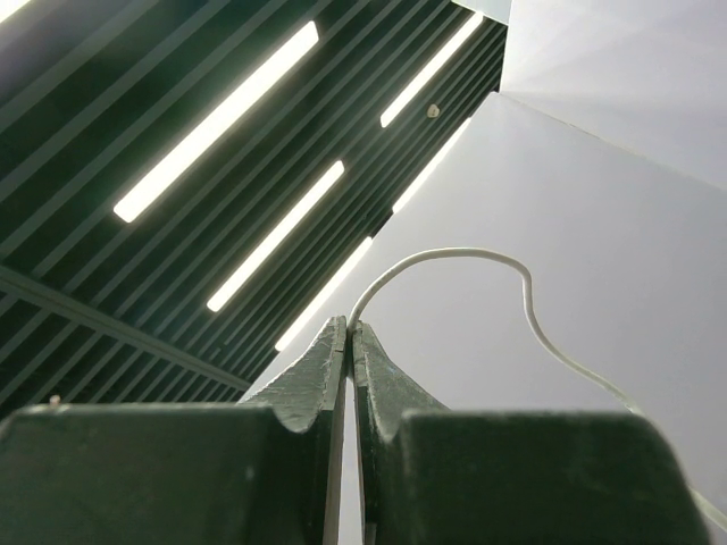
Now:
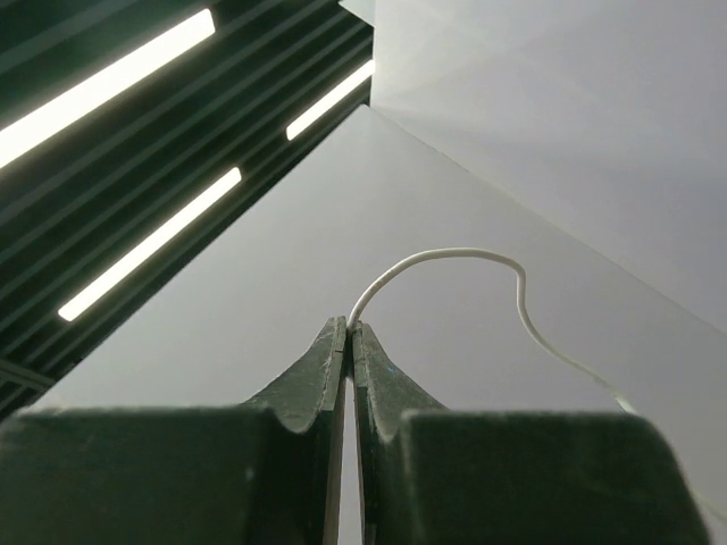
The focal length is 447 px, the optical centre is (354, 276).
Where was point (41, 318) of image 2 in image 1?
[195, 311]
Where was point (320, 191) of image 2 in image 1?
[467, 172]
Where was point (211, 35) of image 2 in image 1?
[316, 44]
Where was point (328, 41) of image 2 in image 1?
[415, 27]
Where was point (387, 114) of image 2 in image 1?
[519, 97]
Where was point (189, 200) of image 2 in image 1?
[302, 195]
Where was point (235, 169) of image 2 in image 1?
[338, 162]
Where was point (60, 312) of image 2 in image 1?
[208, 305]
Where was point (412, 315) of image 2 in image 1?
[564, 268]
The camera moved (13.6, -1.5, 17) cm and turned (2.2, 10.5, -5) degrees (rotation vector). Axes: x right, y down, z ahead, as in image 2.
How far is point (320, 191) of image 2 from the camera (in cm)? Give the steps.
In image 1: (467, 172)
Lens distortion: small
Corrected for the turn = (467, 172) rotated by (-2.2, -10.5, 5) degrees = (390, 199)
Parallax in x = 390 - 320 = 70 px
Pixels from centre = 390 - 354 = 36 px
Depth = (focal length * move right - pixels from centre * move ahead) / parallax = (447 * 13.6 - 36 * 17) / 70 = (6079.2 - 612) / 70 = 5467.2 / 70 = 78.1 cm
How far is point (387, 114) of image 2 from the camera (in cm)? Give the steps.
In image 1: (519, 97)
Lens distortion: small
Corrected for the turn = (519, 97) rotated by (-2.2, -10.5, 5) degrees = (442, 136)
Parallax in x = 442 - 387 = 55 px
Pixels from centre = 442 - 354 = 88 px
Depth = (focal length * move right - pixels from centre * move ahead) / parallax = (447 * 13.6 - 88 * 17) / 55 = (6079.2 - 1496) / 55 = 4583.2 / 55 = 83.3 cm
